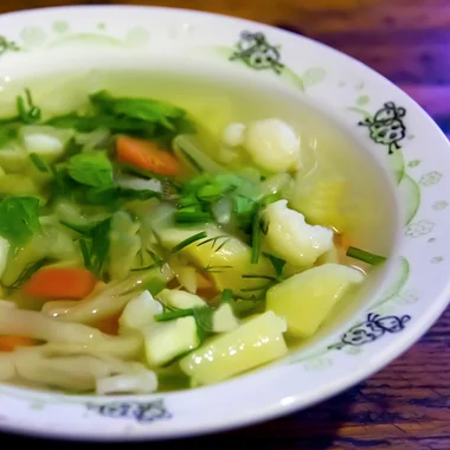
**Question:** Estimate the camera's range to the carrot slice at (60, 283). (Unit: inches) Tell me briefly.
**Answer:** Estimated at 13.3 inches.

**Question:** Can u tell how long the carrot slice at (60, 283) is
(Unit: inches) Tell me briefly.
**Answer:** About 0.8 inches, I think.

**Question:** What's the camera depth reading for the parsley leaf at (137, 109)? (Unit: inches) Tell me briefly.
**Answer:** Close to 15.6 inches.

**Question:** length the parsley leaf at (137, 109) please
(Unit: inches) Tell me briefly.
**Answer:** About 1.3 inches, I think.

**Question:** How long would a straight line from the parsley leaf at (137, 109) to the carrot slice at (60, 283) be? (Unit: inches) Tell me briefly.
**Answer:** That's roughly 3.4 inches.

